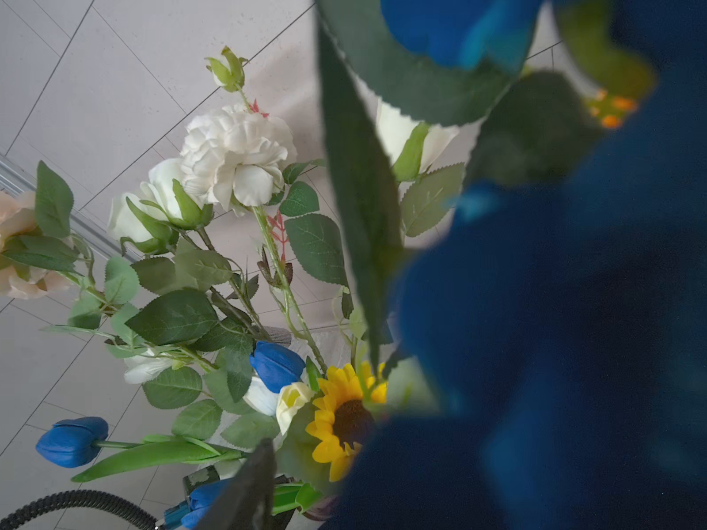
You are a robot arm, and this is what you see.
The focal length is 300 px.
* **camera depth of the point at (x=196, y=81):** 35 centimeters
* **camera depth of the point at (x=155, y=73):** 35 centimeters
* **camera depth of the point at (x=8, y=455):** 49 centimeters
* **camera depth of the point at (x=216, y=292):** 28 centimeters
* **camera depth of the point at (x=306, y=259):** 19 centimeters
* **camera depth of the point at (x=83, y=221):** 59 centimeters
